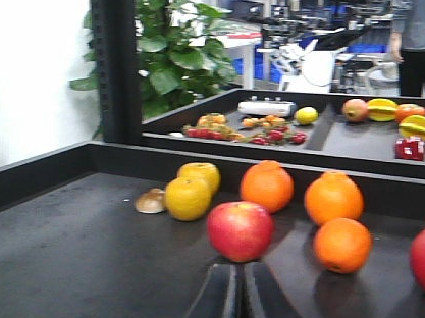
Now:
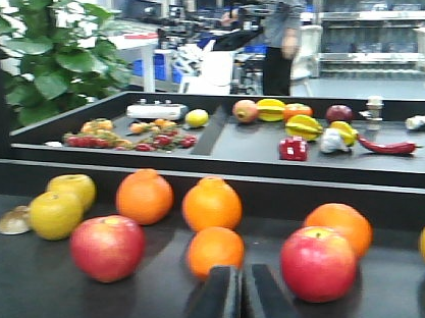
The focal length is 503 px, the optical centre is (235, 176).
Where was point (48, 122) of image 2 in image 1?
[170, 115]
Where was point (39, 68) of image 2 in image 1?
[154, 65]
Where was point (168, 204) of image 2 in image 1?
[289, 195]
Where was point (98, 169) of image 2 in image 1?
[222, 159]
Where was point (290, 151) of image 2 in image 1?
[408, 151]
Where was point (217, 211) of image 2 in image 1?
[340, 204]
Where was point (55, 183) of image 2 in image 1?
[185, 170]
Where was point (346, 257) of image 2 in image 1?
out of view
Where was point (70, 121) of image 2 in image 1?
[188, 115]
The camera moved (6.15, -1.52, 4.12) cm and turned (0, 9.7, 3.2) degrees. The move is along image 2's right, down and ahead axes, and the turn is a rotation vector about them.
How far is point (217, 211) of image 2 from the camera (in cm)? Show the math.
Match in image 1: (340, 204)
Lens distortion: small
Corrected for the turn = (340, 204) rotated by (0, -9.7, -3.2) degrees = (255, 200)
Disparity in x = 255 − 217 = 38 px
Pixels from centre = 255 − 235 = 20 px
Depth = (focal length × move right − pixels from centre × move ahead) / disparity = (503 × 6.15 − 20 × 4.12) / 38 = (3093.45 − 82.4) / 38 = 3011.05 / 38 = 79.2 cm
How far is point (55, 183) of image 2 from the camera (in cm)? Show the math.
Match in image 1: (185, 170)
Lens distortion: small
Corrected for the turn = (185, 170) rotated by (0, -9.7, -3.2) degrees = (96, 175)
Disparity in x = 96 − 55 = 41 px
Pixels from centre = 96 − 235 = -139 px
Depth = (focal length × move right − pixels from centre × move ahead) / disparity = (503 × 6.15 − (-139) × 4.12) / 41 = (3093.45 − (-572.68)) / 41 = 3666.13 / 41 = 89.4 cm
